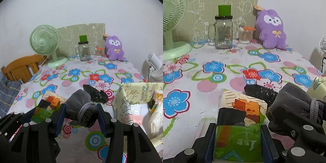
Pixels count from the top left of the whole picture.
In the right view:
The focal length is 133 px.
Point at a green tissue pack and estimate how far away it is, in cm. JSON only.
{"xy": [238, 136], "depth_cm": 10.1}
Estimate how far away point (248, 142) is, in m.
0.099
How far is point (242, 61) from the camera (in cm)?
45.0
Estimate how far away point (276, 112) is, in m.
0.116
